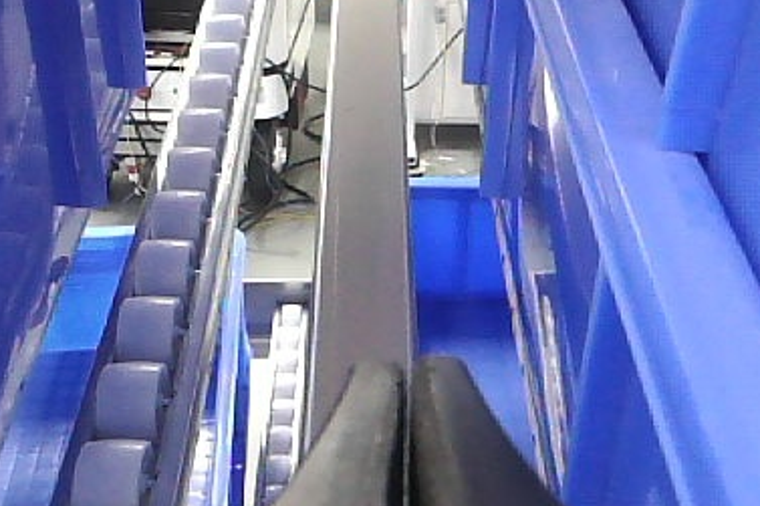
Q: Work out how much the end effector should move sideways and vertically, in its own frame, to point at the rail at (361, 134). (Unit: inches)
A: 0.6 in left and 3.4 in down
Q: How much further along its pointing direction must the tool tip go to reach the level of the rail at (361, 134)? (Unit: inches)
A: 14.9 in
